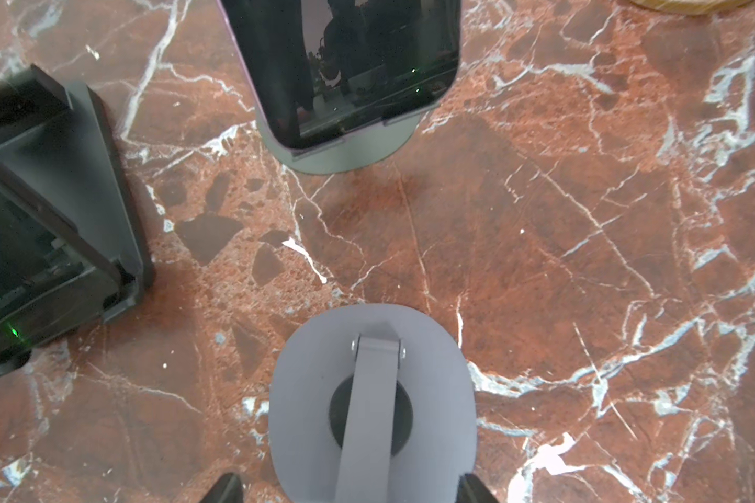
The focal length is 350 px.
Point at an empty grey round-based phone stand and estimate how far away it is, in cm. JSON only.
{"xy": [373, 412], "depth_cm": 12.2}
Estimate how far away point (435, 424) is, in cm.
13.8
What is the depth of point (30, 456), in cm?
15.6
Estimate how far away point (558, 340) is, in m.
0.142
